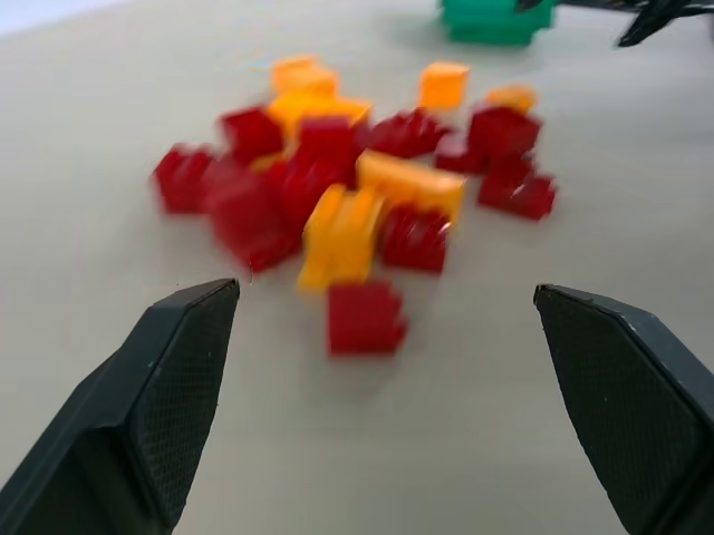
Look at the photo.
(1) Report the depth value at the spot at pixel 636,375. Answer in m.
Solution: Approximately 0.067 m.
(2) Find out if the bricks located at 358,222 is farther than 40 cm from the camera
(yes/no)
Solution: No.
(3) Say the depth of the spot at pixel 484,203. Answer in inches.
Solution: The depth is 9.8 in.
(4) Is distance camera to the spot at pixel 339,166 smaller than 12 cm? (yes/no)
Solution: No.
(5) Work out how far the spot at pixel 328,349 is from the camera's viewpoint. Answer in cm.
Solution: The camera is 17.6 cm from the spot at pixel 328,349.
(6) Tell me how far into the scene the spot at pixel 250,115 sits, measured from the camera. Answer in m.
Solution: The camera is 0.262 m from the spot at pixel 250,115.
